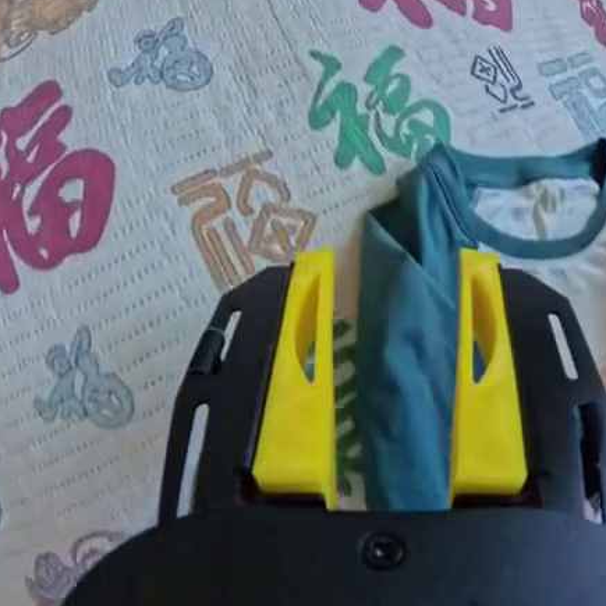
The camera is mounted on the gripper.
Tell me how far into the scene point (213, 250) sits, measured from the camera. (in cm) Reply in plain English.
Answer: Measured from the camera, point (213, 250) is 25.0cm away.
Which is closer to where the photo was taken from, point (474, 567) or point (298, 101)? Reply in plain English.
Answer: In the depth comparison of point (474, 567) and point (298, 101), the closer one is point (474, 567).
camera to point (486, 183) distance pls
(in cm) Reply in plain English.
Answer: From the viewpoint of this photo, point (486, 183) is 28.0cm away.
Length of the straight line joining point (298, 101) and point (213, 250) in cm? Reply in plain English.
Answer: Straight-line distance, point (298, 101) to point (213, 250): 12.8cm.
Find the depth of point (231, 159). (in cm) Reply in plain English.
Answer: From where the picture was taken, point (231, 159) is about 25.7cm away.
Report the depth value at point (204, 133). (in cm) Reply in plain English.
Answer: Point (204, 133) sits 25.7cm from the camera.
